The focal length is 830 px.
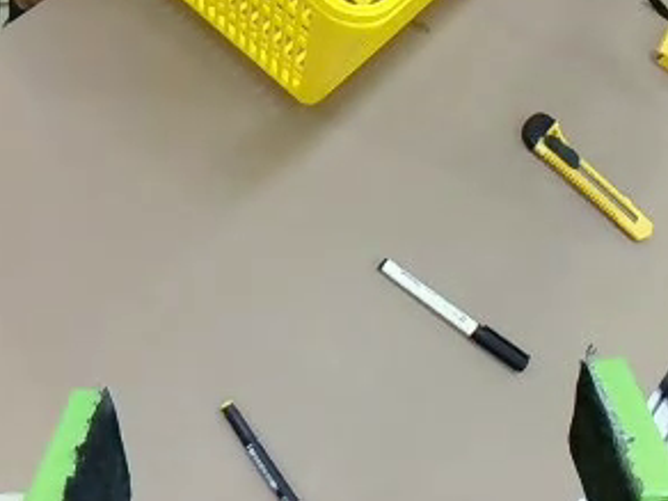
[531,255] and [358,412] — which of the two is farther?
[531,255]

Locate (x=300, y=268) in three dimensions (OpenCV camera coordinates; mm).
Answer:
(-25, 14, 622)

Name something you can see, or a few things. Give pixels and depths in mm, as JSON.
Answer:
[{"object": "pen", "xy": [277, 483], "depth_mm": 562}]

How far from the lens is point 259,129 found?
65.2cm

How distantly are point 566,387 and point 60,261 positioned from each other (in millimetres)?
398

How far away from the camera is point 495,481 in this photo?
0.60 metres

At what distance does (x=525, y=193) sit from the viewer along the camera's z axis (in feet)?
2.24

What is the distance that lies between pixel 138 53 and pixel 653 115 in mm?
473

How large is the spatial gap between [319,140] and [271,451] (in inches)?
9.74

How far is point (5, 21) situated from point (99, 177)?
3.751 feet

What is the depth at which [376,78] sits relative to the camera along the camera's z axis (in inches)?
27.11

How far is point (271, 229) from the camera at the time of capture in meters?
0.63

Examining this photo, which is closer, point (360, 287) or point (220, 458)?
point (220, 458)

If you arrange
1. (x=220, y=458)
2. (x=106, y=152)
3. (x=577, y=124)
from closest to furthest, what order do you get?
(x=220, y=458), (x=106, y=152), (x=577, y=124)

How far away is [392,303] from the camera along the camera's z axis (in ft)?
2.06

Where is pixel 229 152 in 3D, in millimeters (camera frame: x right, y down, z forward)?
(-81, -76, 640)

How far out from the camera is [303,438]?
1.912ft

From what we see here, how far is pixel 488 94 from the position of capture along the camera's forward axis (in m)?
0.71
